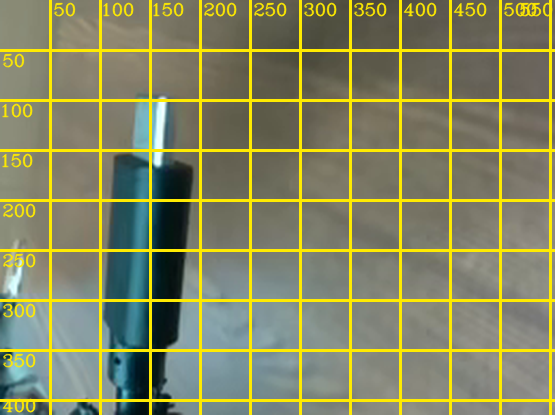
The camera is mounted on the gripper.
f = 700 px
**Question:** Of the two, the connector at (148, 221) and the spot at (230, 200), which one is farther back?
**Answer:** the spot at (230, 200)

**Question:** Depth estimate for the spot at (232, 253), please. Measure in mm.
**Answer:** 484 mm

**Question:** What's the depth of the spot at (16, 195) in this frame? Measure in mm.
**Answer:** 851 mm

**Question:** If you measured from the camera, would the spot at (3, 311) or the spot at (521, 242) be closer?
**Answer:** the spot at (521, 242)

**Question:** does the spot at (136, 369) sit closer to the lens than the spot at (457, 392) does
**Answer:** yes

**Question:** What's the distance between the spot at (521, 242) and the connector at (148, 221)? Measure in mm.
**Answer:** 257 mm

